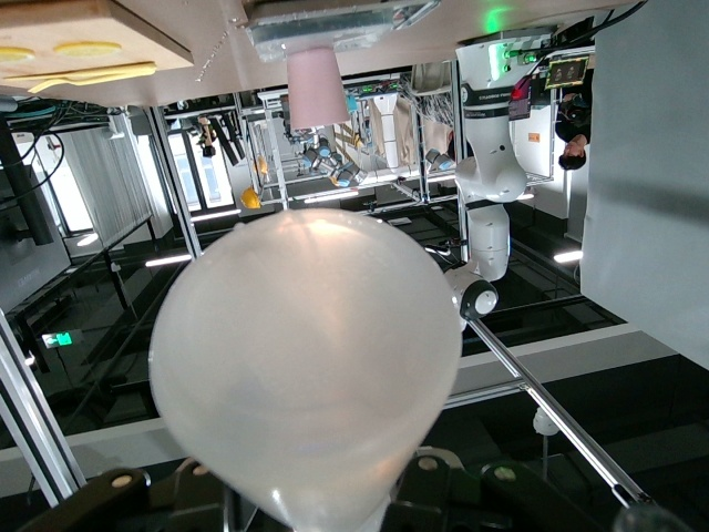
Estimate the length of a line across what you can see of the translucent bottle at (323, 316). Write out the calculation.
True size ~ 7.3 cm
Opposite edges: (232, 487), (376, 219)
Size in the image = sqrt((376 - 232)**2 + (487 - 219)**2) = 304 px
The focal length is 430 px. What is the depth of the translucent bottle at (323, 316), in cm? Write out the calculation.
Depth = focal length * true size / size in the image = 430 * 7.3 / 304 = 10.3 cm
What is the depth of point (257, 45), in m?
0.436
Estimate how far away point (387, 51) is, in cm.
100.8
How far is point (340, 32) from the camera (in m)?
0.435
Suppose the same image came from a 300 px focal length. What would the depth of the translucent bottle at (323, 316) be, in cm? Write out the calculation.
Depth = focal length * true size / size in the image = 300 * 7.3 / 304 = 7.2 cm
